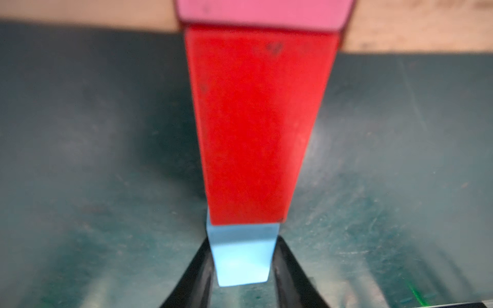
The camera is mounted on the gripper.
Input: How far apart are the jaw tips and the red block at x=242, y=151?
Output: approx. 7.0 centimetres
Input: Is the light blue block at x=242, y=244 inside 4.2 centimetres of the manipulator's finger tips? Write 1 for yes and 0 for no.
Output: 1
